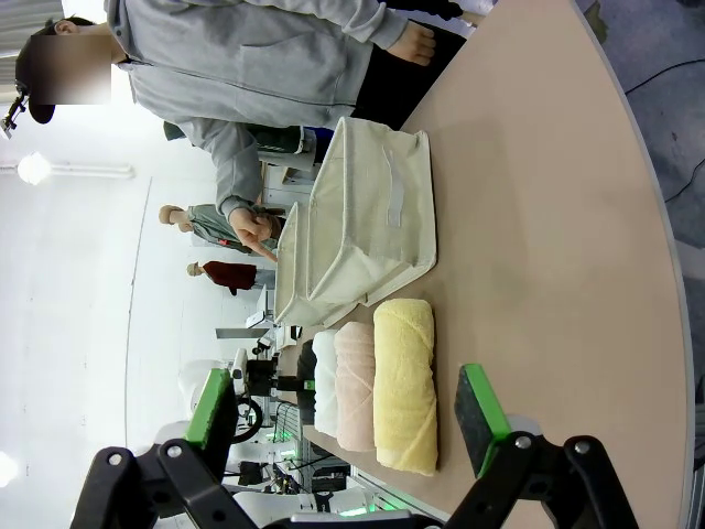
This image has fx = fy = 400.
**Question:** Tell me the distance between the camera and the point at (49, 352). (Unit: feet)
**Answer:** 13.9 feet.

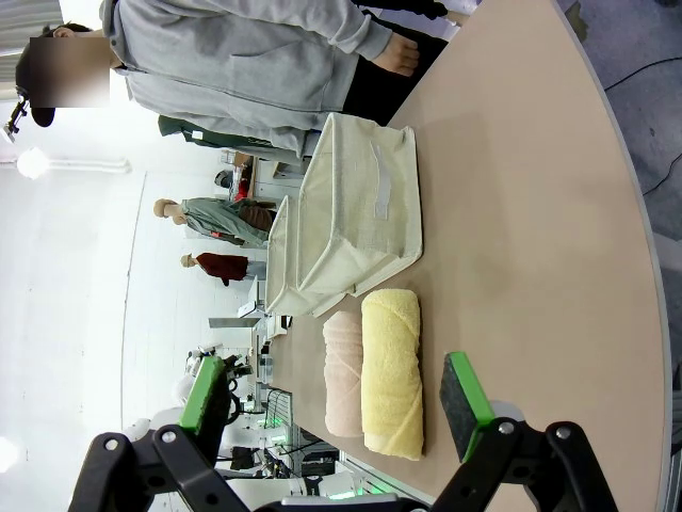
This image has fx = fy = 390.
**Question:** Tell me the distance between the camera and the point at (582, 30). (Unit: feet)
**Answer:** 3.6 feet.

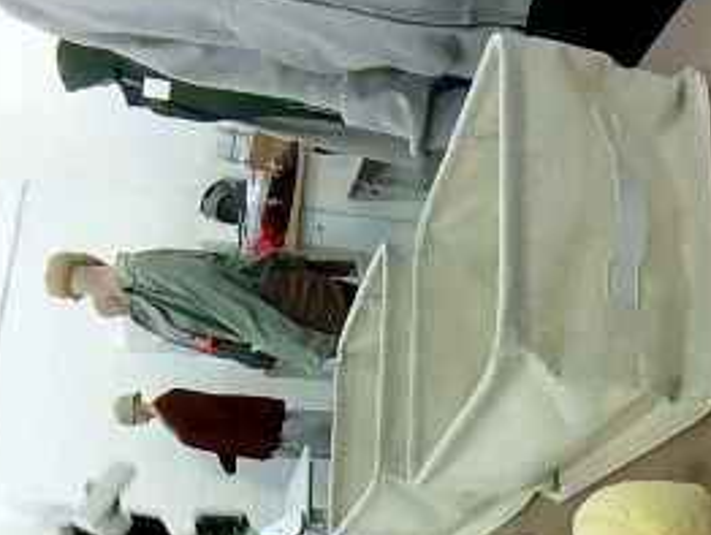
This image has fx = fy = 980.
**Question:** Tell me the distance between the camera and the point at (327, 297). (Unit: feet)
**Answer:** 9.6 feet.

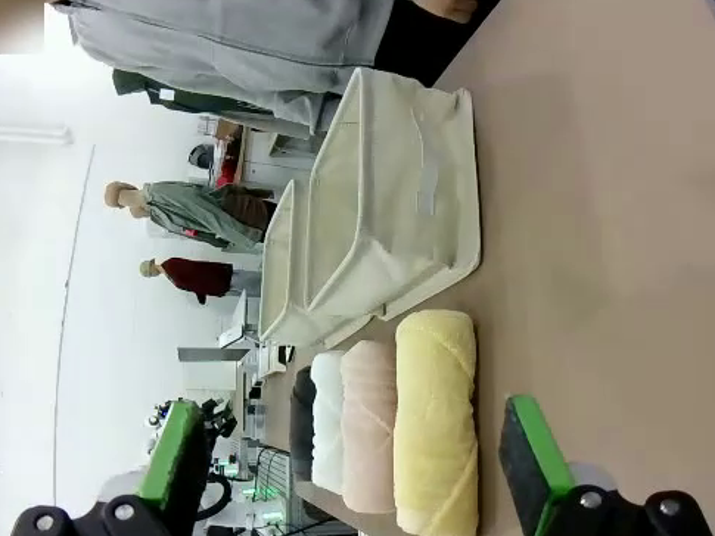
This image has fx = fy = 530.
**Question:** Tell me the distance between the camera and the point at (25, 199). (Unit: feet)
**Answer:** 16.7 feet.

